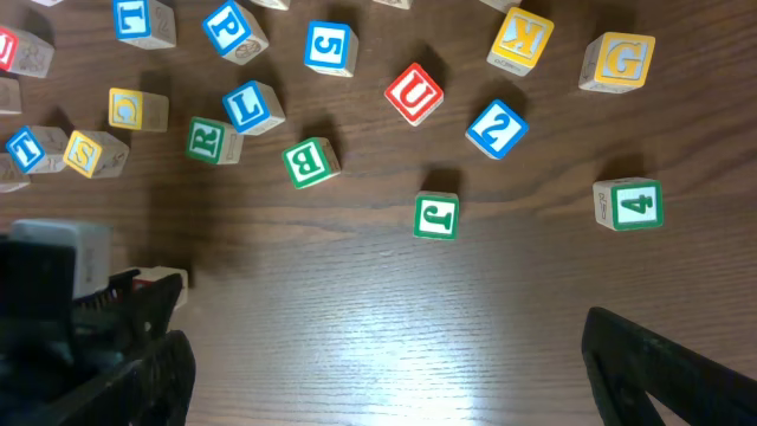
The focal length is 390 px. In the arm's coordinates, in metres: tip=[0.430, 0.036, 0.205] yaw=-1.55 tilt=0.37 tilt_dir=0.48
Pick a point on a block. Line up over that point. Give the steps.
Block: at (619, 53)
Spot straight below the gripper: (419, 235)
Error right in the image ≈ 0.122 m
Error up in the image ≈ 0.119 m
Image right, in the arm's axes = (cos(yaw), sin(yaw)) = (cos(-1.55), sin(-1.55)) = (0.021, -1.000)
Image up, in the arm's axes = (-sin(yaw), cos(yaw)) = (1.000, 0.021)
Move = error right * image right + error up * image up = 0.122 * (0.021, -1.000) + 0.119 * (1.000, 0.021) = (0.122, -0.120) m
New position = tip + move = (0.430, 0.036) + (0.122, -0.120) = (0.552, -0.084) m
Distance to move = sqrt(0.122^2 + (-0.120)^2) = 0.171 m
Already lined up (within 0.02 m)? 0.171 >= 0.02, so no
